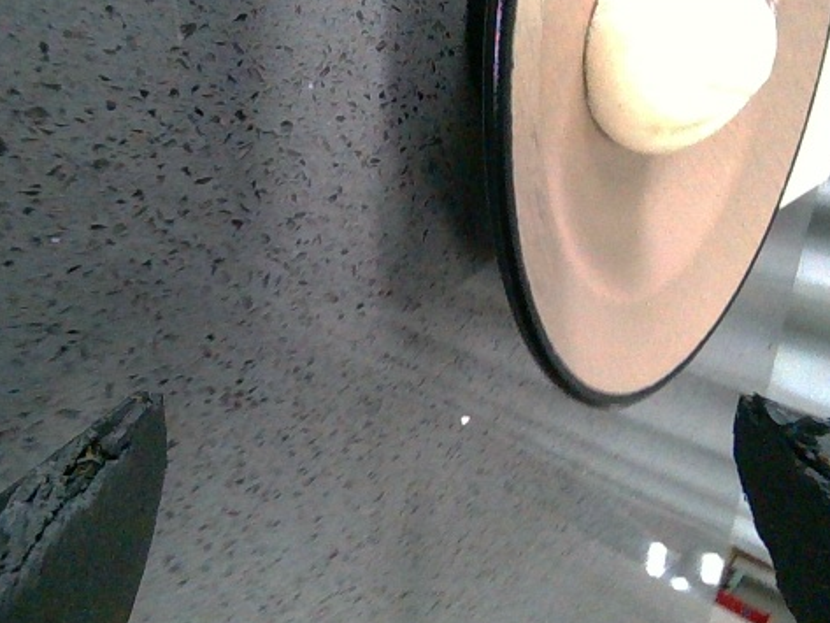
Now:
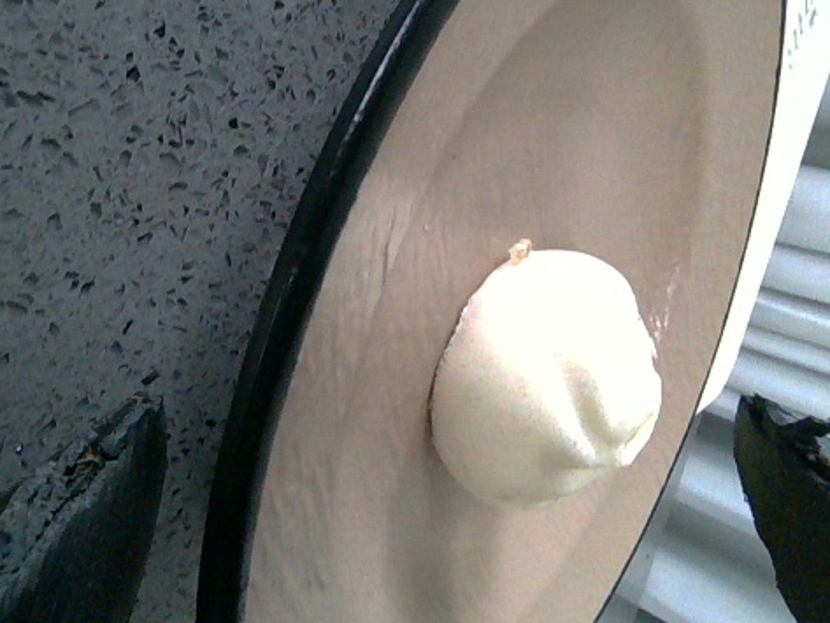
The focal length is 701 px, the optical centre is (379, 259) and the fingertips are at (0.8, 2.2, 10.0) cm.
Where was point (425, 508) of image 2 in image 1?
[589, 161]
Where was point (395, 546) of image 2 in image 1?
[570, 189]
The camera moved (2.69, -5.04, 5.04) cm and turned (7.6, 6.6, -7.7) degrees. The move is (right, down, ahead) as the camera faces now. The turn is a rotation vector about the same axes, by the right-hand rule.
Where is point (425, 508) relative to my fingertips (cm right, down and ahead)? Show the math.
Match in image 1: (589, 161)
Lens distortion: small
With the camera's turn undone = (589, 161) rotated by (-7.6, -6.6, 7.7) degrees = (507, 278)
Shift in y = 278 - 508 = -230 px
Pixels from centre = 278 - 259 = 19 px
Depth = (focal length * move down - pixels from centre * move ahead) / shift = (701 * (-5.04) - 19 * 5.04) / (-230) = (-3533.04 - 95.76) / (-230) = -3628.8 / (-230) = 15.8 cm
Right of the camera = (x - centre x) * depth / focal length = (425 - 379) * 15.8 / 701 = 1.0 cm
Down from the camera = (y - centre y) * depth / focal length = (508 - 259) * 15.8 / 701 = 5.6 cm
Offset = (right, down, depth) - fingertips = (1.0, 5.6, 15.8) - (0.8, 2.2, 10.0) = (0.2, 3.4, 5.8) cm
Would the fingertips close on that exact spot? no
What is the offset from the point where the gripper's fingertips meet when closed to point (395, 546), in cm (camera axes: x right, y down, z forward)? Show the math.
Match in image 1: (570, 189)
Lens distortion: small
With the camera's turn undone = (570, 189) rotated by (-7.6, -6.6, 7.7) degrees = (487, 303)
Shift in y = 303 - 546 = -243 px
Pixels from centre = 303 - 259 = 44 px
Depth = (focal length * move down - pixels from centre * move ahead) / shift = (701 * (-5.04) - 44 * 5.04) / (-243) = (-3533.04 - 221.76) / (-243) = -3754.8 / (-243) = 15.5 cm
Right of the camera = (x - centre x) * depth / focal length = (395 - 379) * 15.5 / 701 = 0.4 cm
Down from the camera = (y - centre y) * depth / focal length = (546 - 259) * 15.5 / 701 = 6.3 cm
Offset = (right, down, depth) - fingertips = (0.4, 6.3, 15.5) - (0.8, 2.2, 10.0) = (-0.4, 4.1, 5.5) cm
Would the fingertips close on that exact spot? no
